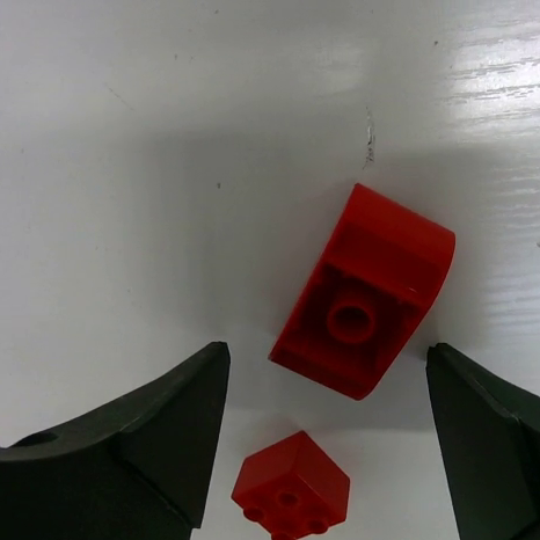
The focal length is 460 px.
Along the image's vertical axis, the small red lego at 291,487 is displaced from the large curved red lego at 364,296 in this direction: down.
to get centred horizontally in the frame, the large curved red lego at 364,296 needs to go left.
